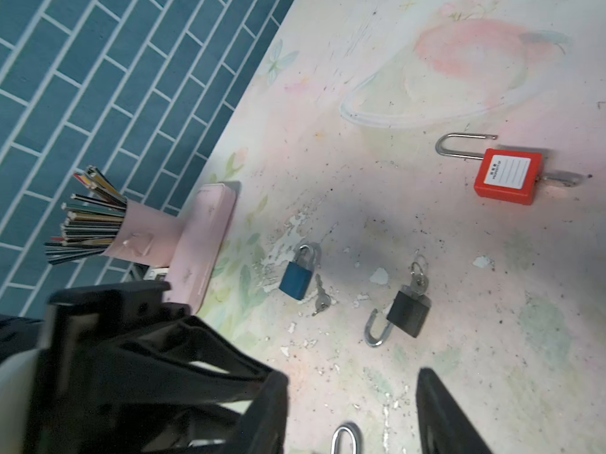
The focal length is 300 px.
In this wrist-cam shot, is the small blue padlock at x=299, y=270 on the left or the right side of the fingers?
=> Left.
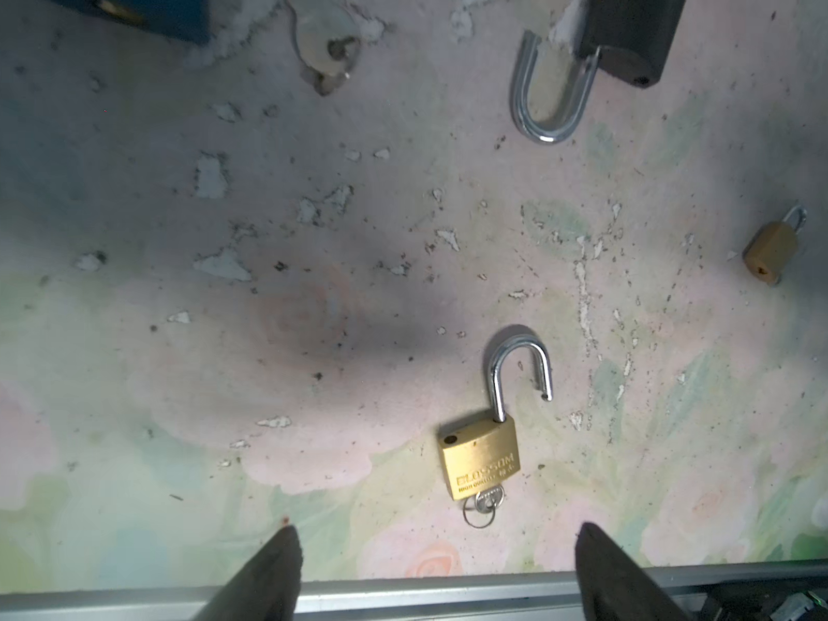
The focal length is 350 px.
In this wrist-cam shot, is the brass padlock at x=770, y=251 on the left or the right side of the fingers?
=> Right.
